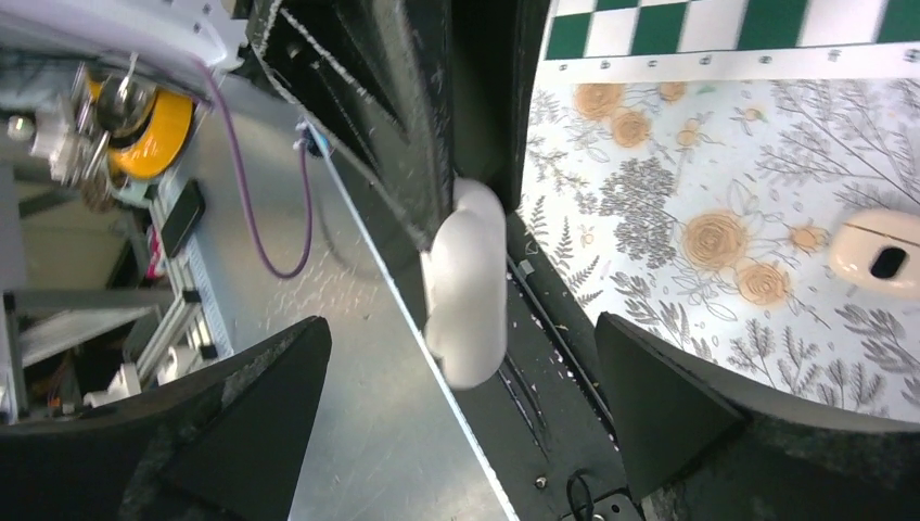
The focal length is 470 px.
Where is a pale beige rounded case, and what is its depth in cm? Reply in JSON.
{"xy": [873, 259], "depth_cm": 25.8}
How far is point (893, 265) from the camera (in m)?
0.253
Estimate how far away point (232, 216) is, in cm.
72.4
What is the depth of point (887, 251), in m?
0.255
